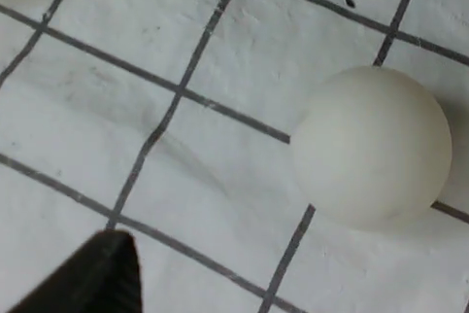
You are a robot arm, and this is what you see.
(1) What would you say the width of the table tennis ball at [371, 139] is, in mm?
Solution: Probably around 38 mm.
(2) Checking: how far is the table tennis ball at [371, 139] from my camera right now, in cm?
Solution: Estimated at 20.6 cm.
